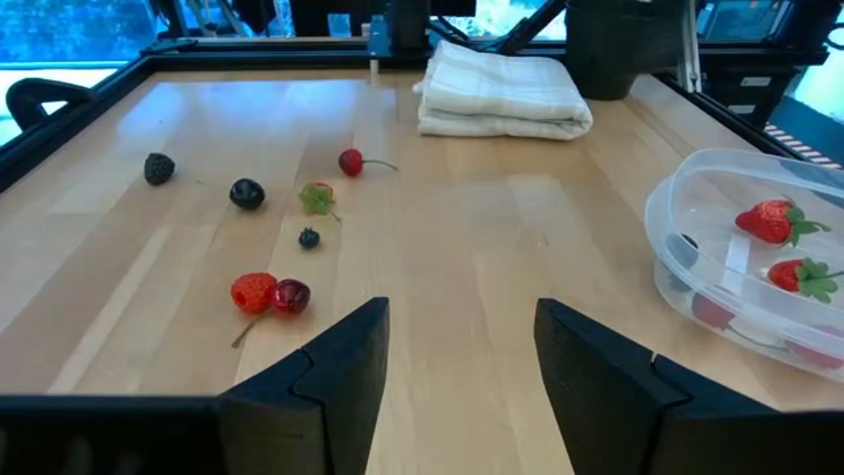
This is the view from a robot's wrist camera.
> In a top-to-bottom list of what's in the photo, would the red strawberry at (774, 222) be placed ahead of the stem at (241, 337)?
Yes
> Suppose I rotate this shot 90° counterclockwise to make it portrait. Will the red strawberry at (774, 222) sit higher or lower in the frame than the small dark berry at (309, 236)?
Higher
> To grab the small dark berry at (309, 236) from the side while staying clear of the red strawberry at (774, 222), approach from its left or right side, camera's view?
Left
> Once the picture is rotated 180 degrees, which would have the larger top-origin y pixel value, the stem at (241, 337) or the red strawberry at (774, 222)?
The red strawberry
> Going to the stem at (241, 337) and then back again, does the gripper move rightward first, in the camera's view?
No
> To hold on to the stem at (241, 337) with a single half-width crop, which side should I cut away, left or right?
Right
